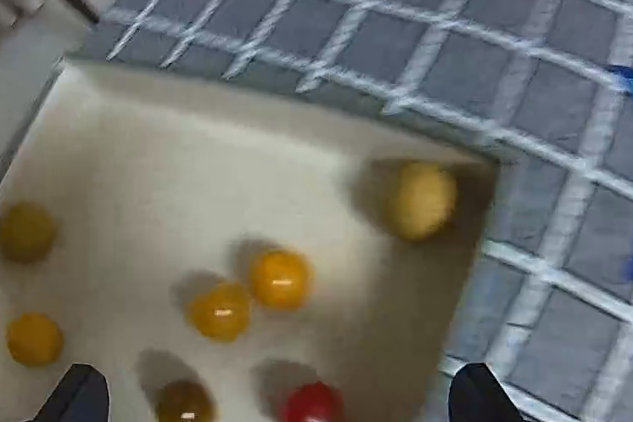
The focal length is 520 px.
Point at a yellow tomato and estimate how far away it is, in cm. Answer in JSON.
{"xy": [282, 273], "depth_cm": 17.3}
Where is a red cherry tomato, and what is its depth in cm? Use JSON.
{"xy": [310, 416], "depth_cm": 15.7}
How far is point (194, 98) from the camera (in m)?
0.213
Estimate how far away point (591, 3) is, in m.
0.184
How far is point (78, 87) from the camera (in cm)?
24.5
